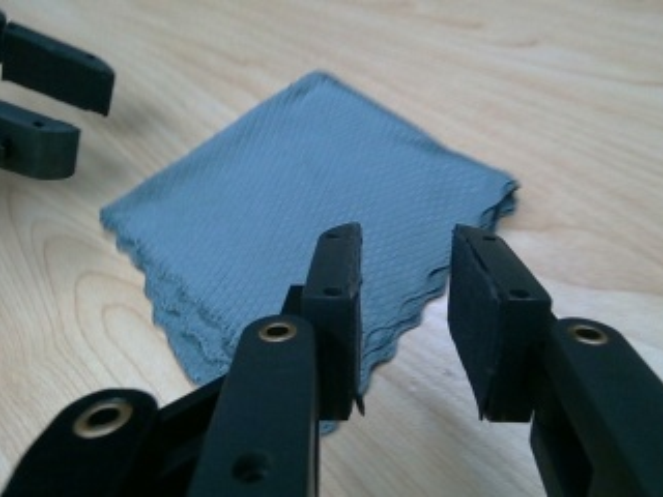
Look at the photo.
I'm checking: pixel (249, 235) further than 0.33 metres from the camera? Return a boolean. false
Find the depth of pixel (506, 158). 0.177 metres
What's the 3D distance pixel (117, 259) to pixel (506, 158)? 0.159 metres
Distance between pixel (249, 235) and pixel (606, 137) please 0.148 metres
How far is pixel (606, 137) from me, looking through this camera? 0.173 metres
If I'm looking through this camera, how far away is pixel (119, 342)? 0.159 metres
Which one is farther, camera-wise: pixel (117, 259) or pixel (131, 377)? pixel (117, 259)
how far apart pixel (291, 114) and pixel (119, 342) 0.121 metres
